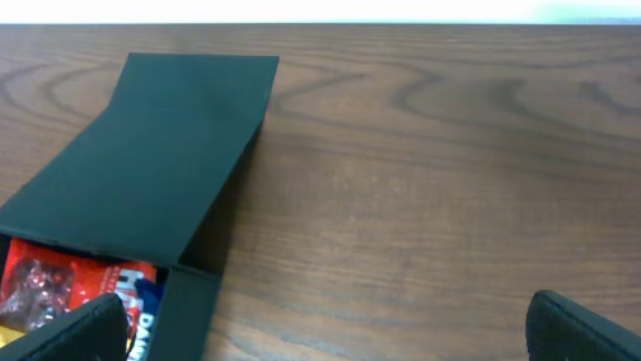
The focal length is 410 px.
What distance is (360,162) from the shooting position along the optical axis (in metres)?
0.393

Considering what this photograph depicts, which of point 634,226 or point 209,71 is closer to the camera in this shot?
point 634,226

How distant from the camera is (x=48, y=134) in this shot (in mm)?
495

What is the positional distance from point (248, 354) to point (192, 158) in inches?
7.32

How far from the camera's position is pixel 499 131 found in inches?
14.68

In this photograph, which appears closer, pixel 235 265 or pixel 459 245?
pixel 459 245

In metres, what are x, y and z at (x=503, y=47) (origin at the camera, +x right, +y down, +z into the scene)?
(0.178, -0.130, 0.400)

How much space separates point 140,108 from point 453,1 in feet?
1.188

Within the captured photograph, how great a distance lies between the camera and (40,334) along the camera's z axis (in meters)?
0.075

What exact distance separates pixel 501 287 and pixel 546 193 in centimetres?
8.9

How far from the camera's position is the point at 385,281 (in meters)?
0.352

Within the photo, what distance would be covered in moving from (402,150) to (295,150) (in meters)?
0.105

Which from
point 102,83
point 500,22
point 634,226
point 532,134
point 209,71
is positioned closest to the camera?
point 634,226

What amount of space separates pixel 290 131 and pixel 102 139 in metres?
0.204

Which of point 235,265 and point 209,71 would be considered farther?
point 209,71

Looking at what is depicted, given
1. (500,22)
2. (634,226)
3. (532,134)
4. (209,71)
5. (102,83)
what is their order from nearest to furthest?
(634,226) → (532,134) → (500,22) → (209,71) → (102,83)

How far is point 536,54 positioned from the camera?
390 mm

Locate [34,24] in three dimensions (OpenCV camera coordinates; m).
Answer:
(-0.402, -0.219, 0.571)

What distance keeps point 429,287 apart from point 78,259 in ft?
1.010

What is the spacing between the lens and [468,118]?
15.09 inches

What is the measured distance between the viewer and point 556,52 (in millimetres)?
386

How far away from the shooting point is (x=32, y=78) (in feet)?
1.755

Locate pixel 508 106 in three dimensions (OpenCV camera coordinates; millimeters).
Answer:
(173, -69, 379)
